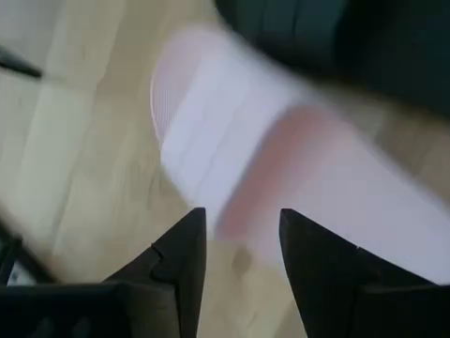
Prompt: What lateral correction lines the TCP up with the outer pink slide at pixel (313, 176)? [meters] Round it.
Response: right 0.05 meters

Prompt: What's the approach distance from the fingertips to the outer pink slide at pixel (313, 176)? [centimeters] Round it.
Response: around 7 centimeters

